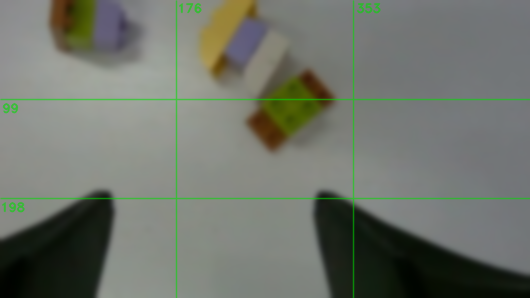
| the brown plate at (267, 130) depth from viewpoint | 30.5cm |
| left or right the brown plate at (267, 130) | right |
